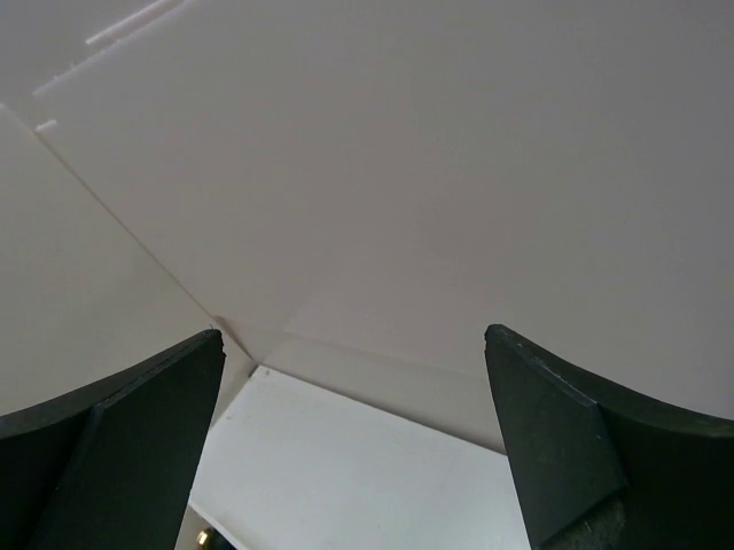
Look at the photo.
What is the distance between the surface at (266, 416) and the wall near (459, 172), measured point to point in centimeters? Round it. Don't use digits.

fifty-nine centimetres

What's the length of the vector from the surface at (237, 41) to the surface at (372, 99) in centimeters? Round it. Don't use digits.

eleven centimetres

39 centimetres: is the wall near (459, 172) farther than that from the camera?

no

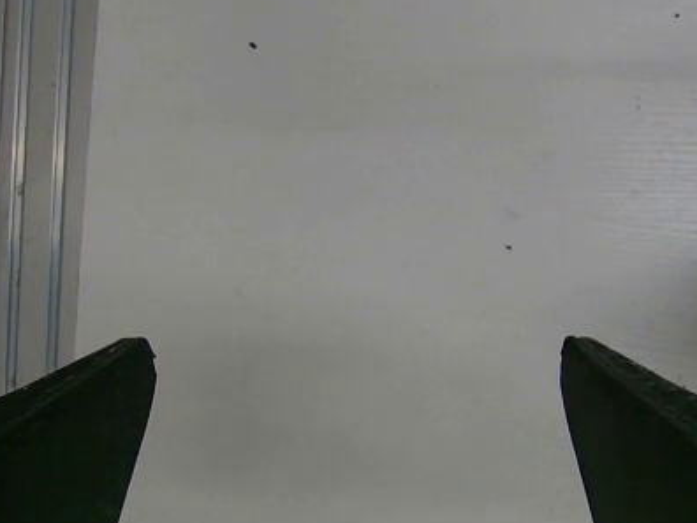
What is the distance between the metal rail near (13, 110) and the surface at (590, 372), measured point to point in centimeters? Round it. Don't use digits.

forty-two centimetres

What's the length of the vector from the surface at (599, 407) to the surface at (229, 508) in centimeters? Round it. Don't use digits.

thirty-one centimetres

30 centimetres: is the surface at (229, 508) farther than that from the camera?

yes

